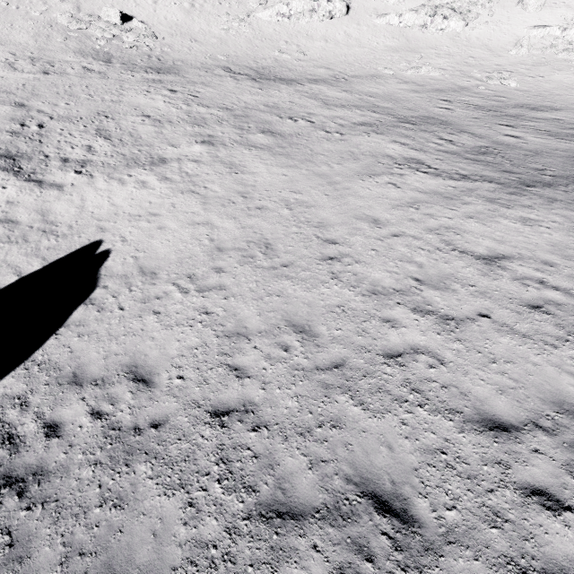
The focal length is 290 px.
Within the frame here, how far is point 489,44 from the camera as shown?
115ft

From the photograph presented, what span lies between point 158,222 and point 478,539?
1321 centimetres

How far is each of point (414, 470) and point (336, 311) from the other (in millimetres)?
4099

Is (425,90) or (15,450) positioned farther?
(425,90)

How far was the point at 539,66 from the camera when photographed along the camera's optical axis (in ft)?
104

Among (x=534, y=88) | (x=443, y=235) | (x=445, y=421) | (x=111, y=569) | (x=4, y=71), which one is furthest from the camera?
(x=534, y=88)

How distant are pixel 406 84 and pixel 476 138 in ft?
54.4

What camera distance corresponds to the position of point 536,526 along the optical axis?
4355 mm

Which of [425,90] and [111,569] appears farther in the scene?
[425,90]

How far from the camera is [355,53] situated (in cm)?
3522

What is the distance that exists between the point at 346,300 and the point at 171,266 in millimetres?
6219

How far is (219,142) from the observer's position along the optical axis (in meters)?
17.4

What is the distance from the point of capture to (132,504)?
201 inches

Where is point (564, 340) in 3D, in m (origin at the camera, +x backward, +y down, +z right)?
(-6.73, 1.25, 6.51)

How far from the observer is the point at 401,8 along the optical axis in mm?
40156

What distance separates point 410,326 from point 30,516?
8720 mm

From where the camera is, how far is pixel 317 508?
4.80m

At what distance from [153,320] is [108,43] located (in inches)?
1507

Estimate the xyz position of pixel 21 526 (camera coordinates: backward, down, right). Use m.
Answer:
(-4.97, 4.15, -4.59)

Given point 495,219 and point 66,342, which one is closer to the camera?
point 66,342

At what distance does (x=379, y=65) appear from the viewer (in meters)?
33.2

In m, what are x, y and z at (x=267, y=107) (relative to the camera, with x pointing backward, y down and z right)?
(-21.66, -13.57, -1.46)

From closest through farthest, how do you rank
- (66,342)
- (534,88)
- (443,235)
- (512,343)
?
(512,343), (66,342), (443,235), (534,88)
